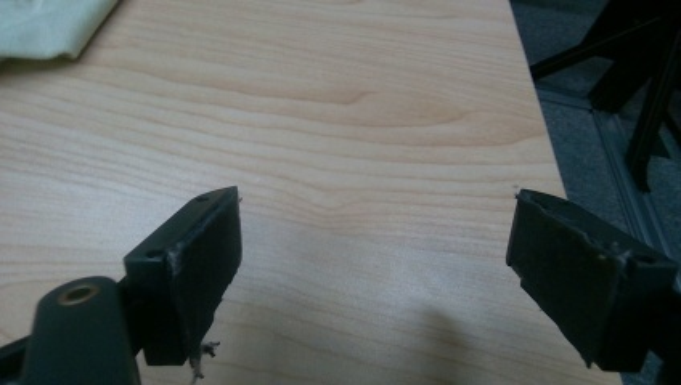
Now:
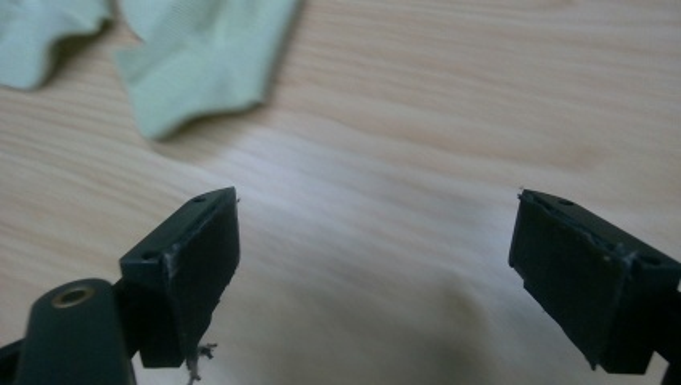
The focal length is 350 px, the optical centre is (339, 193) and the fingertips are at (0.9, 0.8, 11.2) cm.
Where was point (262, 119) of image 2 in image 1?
[74, 72]
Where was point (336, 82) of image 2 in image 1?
[154, 47]
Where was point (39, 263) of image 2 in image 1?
out of view
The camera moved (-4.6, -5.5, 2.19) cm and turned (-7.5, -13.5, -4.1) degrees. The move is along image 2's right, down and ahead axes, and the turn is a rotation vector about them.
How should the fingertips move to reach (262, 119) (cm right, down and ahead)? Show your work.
Same point in image 1: (74, 72)
Lens distortion: small
Without the rotation = (74, 72) rotated by (7.5, 13.5, 4.1) degrees = (185, 23)
Parallax in y = 23 - 119 = -96 px
Pixels from centre = 23 - 193 = -170 px
Depth = (focal length · move down - pixels from centre · move ahead) / parallax = (350 · (-5.5) - (-170) · 2.19) / (-96) = (-1925 - (-372.3)) / (-96) = -1552.7 / (-96) = 16.2 cm
Right of the camera = (x - centre x) · depth / focal length = (262 - 339) · 16.2 / 350 = -3.6 cm
Down from the camera = (y - centre y) · depth / focal length = (119 - 193) · 16.2 / 350 = -3.4 cm
Offset = (right, down, depth) - fingertips = (-3.6, -3.4, 16.2) - (0.9, 0.8, 11.2) = (-4.5, -4.2, 5.0) cm
Between the fingers? no
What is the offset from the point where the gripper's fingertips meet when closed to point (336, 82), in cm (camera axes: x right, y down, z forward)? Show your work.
Same point in image 1: (154, 47)
Lens distortion: small
Without the rotation = (154, 47) rotated by (7.5, 13.5, 4.1) degrees = (253, -4)
Parallax in y = -4 - 82 = -86 px
Pixels from centre = -4 - 193 = -197 px
Depth = (focal length · move down - pixels from centre · move ahead) / parallax = (350 · (-5.5) - (-197) · 2.19) / (-86) = (-1925 - (-431.43)) / (-86) = -1493.57 / (-86) = 17.4 cm
Right of the camera = (x - centre x) · depth / focal length = (336 - 339) · 17.4 / 350 = -0.1 cm
Down from the camera = (y - centre y) · depth / focal length = (82 - 193) · 17.4 / 350 = -5.5 cm
Offset = (right, down, depth) - fingertips = (-0.1, -5.5, 17.4) - (0.9, 0.8, 11.2) = (-1.0, -6.3, 6.2) cm
Between the fingers? no
